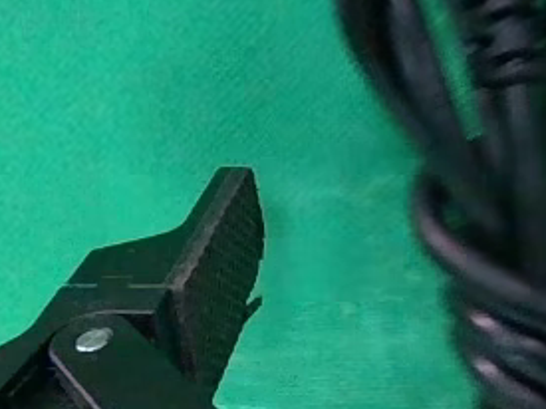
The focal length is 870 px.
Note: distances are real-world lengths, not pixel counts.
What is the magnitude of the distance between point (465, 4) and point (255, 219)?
2.18 inches

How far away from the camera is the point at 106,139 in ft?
0.59

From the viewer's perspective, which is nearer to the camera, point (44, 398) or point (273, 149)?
point (44, 398)

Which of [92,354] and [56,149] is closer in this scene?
[92,354]

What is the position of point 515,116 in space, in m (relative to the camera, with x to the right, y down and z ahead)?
(0.038, -0.014, 0.132)

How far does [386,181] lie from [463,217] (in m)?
0.02

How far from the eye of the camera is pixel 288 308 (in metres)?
0.17

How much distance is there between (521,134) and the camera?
13.3cm

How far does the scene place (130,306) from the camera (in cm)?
12.4

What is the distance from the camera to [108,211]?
7.24 inches

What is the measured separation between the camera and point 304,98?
0.16m

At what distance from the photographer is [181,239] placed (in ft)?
0.46

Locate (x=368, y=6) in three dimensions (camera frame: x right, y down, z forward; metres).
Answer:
(0.015, -0.030, 0.133)

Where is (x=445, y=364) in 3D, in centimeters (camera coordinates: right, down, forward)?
(3.2, 3.0, 16.1)

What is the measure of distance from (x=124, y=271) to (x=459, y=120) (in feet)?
0.18

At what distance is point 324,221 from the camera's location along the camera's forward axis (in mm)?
166

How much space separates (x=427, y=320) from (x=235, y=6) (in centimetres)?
6.9

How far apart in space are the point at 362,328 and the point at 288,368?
0.02m

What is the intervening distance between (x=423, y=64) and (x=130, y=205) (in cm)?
7.2

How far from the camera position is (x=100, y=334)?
0.12m
